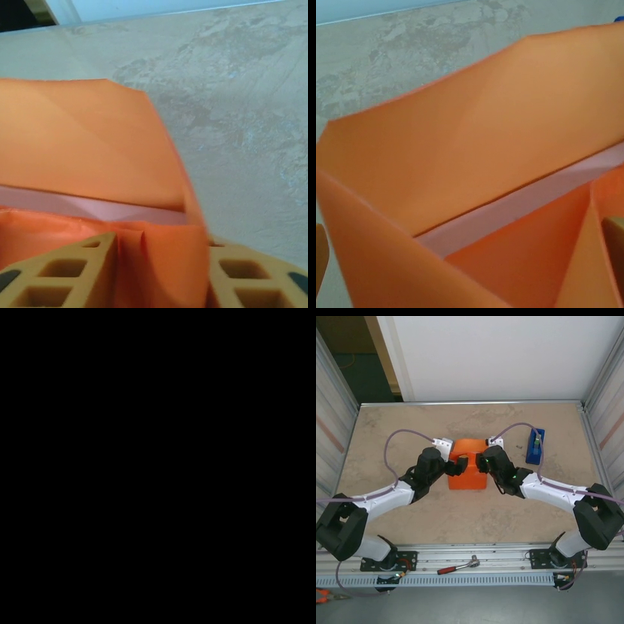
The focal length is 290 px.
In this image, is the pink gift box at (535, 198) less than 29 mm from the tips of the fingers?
no
